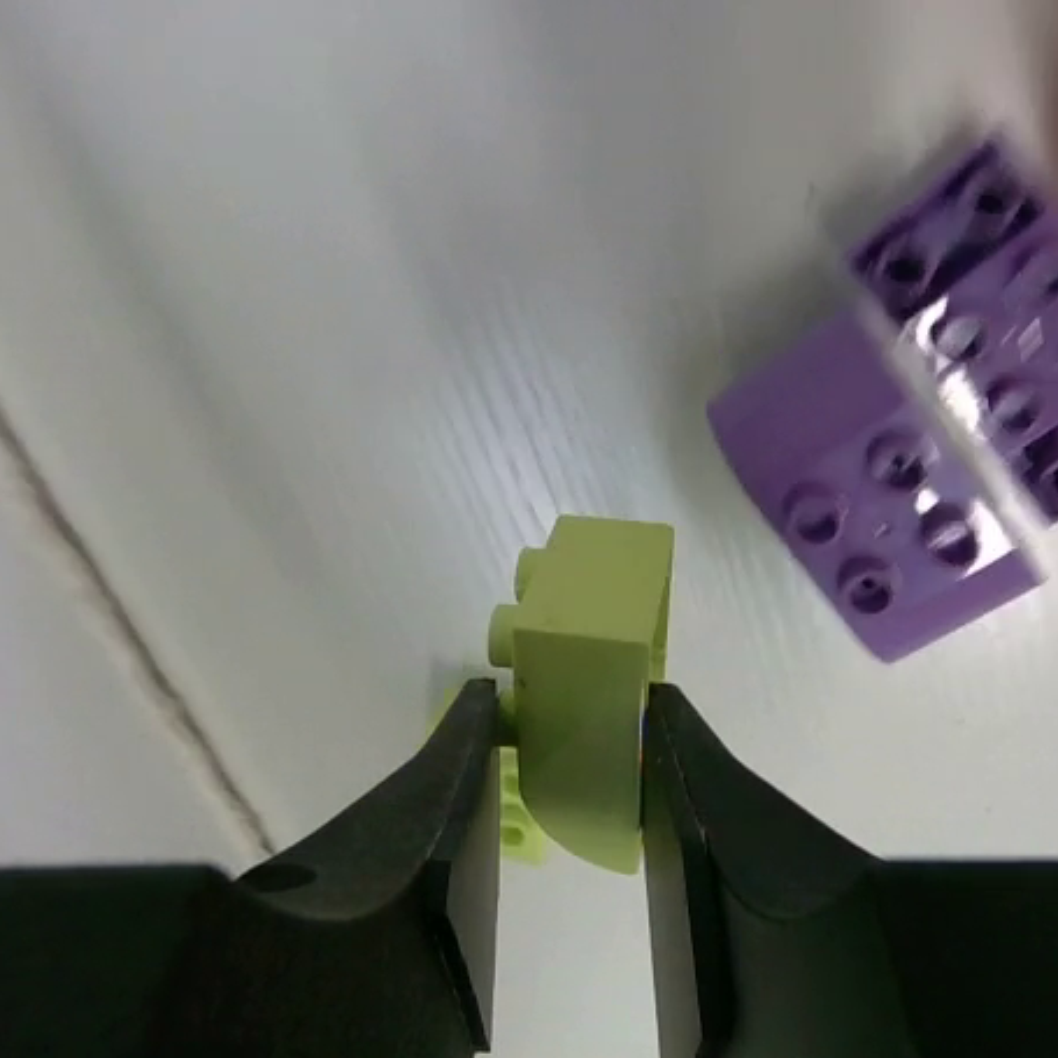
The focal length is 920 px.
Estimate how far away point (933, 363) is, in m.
0.16
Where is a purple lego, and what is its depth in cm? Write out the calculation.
Pixel: (845, 463)
Opposite edges: (772, 362), (962, 621)
Size in pixels = sqrt((962 - 772)^2 + (621 - 362)^2) = 321 px
True size: about 5.6 cm
Depth = focal length * true size / size in pixels = 920 * 5.6 / 321 = 16.0 cm
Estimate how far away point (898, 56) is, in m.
0.16
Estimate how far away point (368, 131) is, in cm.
17.8
